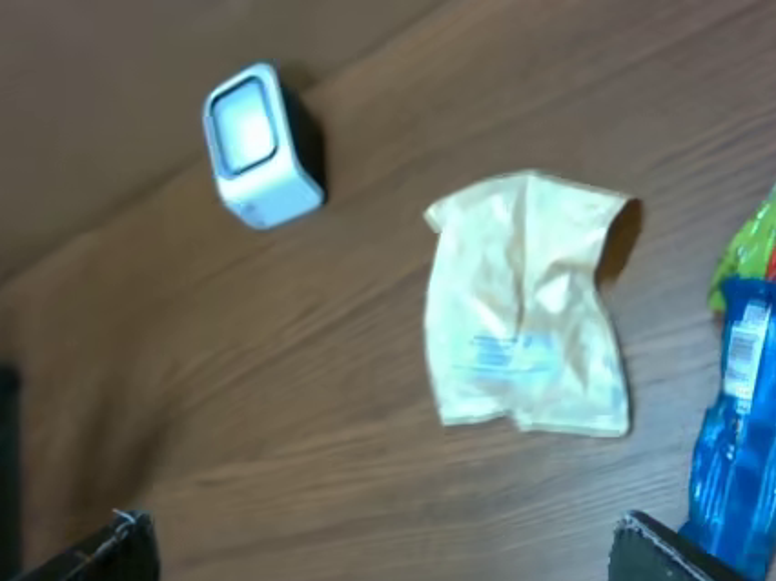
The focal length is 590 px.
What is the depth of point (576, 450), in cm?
38.8
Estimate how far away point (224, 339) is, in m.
0.60
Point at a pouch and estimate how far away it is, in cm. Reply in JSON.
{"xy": [527, 305], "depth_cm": 39.6}
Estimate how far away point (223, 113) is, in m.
0.56
